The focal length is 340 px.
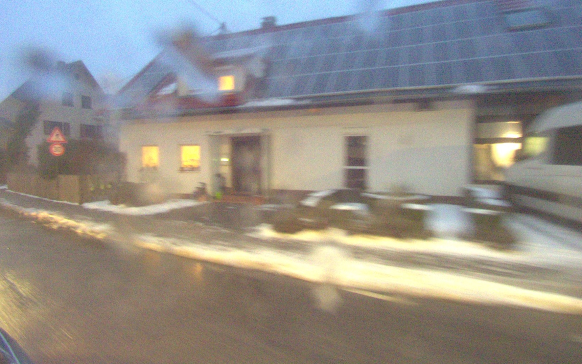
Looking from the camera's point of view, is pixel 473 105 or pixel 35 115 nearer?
pixel 473 105

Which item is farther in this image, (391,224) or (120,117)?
(120,117)

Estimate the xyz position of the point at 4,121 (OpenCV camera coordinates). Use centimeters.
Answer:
(-2444, -496, 2744)

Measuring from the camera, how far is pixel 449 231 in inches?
255

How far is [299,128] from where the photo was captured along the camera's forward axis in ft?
42.2

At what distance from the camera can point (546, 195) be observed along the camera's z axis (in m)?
7.66

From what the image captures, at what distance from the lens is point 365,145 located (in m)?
12.2

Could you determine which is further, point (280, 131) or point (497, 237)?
point (280, 131)

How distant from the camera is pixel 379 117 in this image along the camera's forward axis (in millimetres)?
11893

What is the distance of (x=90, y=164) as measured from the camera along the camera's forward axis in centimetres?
1438

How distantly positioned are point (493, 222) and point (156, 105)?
13.3 meters

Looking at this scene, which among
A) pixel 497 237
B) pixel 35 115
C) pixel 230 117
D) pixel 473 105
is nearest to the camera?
pixel 497 237

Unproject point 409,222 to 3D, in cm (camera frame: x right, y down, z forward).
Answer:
(205, 68, 601)

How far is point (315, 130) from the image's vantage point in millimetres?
12663

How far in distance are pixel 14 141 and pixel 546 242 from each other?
3442 centimetres

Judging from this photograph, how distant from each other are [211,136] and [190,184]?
259 cm

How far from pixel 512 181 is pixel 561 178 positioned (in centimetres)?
222

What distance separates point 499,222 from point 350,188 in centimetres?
685

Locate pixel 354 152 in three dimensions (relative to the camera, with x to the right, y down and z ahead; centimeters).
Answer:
(234, -105, 1253)

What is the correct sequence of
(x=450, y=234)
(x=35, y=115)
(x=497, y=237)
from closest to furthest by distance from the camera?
(x=497, y=237) → (x=450, y=234) → (x=35, y=115)

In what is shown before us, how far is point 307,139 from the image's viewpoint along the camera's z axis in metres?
12.8

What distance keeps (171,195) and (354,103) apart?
28.7ft

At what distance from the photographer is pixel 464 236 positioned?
6.01 m
